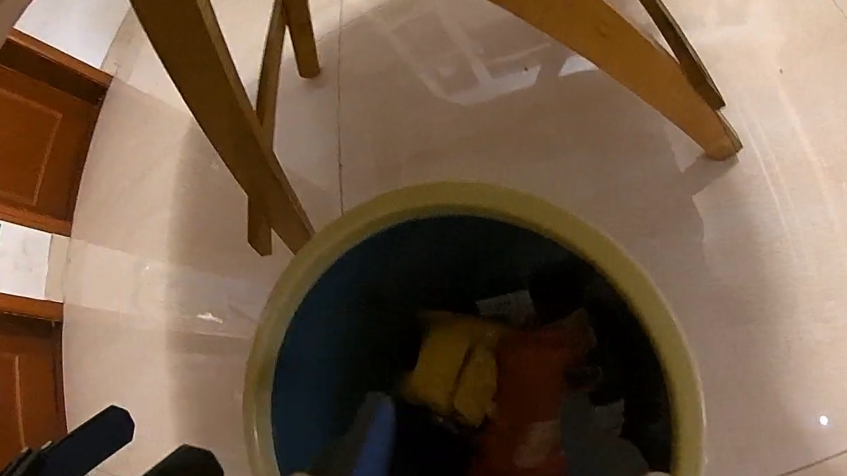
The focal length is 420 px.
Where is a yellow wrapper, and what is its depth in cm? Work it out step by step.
Pixel: (454, 370)
Edges: (440, 416), (474, 316)
Span in pixels = √((474 − 440)² + (416 − 316)²) = 106 px
Real span ≈ 7.7 cm
Distance = focal length × real span / span in pixels = 420 × 7.7 / 106 = 30.5 cm
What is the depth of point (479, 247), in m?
0.251
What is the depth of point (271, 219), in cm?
37.0
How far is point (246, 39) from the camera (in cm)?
72.6
